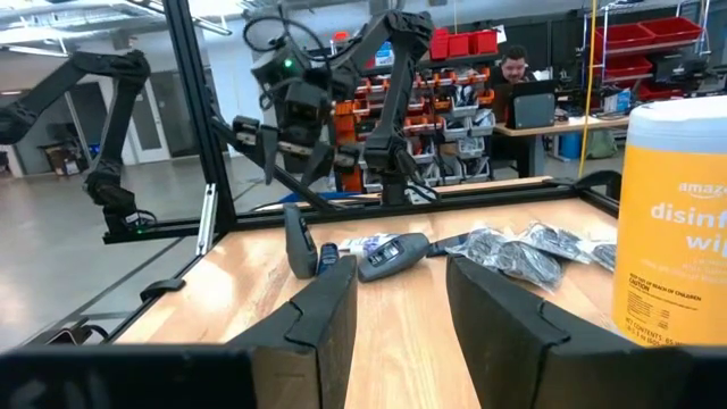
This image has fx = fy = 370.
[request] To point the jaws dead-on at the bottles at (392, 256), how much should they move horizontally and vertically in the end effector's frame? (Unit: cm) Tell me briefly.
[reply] Go 2.6 cm to the right and 19.1 cm down.
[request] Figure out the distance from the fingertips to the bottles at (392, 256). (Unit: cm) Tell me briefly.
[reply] Distance is 41.3 cm.
